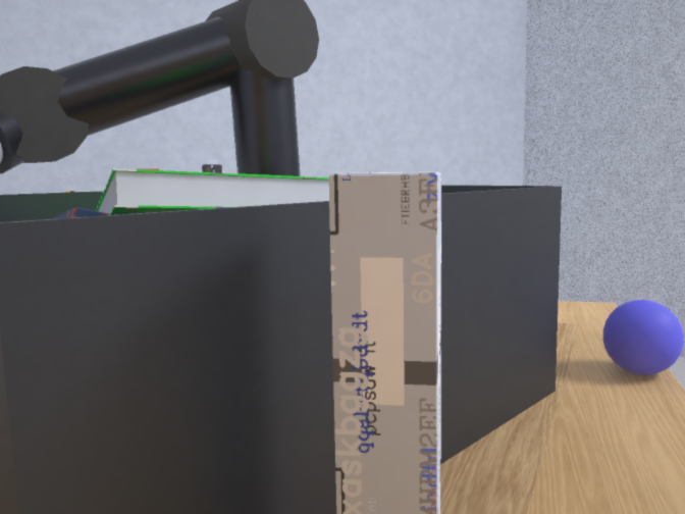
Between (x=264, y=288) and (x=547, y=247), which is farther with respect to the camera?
(x=547, y=247)

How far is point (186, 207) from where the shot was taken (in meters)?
0.310

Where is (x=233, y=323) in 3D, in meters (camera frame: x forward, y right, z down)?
(0.255, -0.045, 0.028)

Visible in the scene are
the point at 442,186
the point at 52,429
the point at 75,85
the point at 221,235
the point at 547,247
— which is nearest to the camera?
the point at 52,429

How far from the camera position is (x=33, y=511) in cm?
20.4

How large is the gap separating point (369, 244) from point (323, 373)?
10.5 centimetres

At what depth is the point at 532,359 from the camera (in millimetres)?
458

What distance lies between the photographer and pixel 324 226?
287mm

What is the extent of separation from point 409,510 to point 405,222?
10.8 centimetres

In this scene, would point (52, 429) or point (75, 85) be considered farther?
point (75, 85)

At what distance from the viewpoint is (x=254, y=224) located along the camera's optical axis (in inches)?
10.15

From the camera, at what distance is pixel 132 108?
74.1 centimetres

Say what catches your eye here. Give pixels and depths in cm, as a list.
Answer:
- ball (643, 337): 49.6 cm

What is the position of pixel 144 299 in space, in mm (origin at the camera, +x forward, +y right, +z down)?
(225, -73, 16)

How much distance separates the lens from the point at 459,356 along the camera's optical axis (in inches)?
15.04

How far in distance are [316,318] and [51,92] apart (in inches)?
22.41

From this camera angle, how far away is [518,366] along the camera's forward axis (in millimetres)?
442
